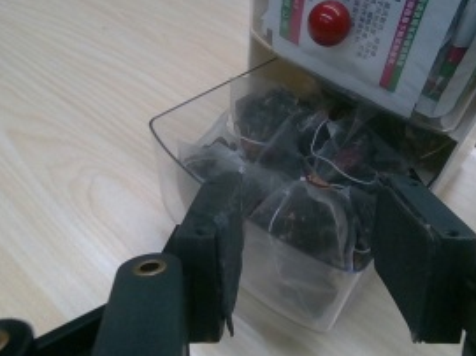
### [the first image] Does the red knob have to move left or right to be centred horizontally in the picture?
left

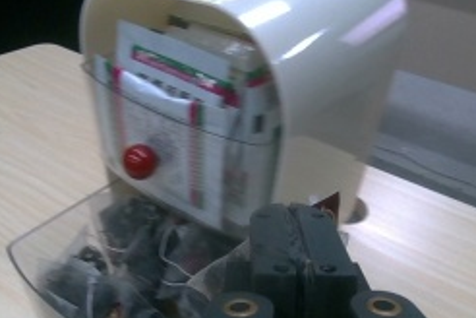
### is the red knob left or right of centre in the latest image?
left

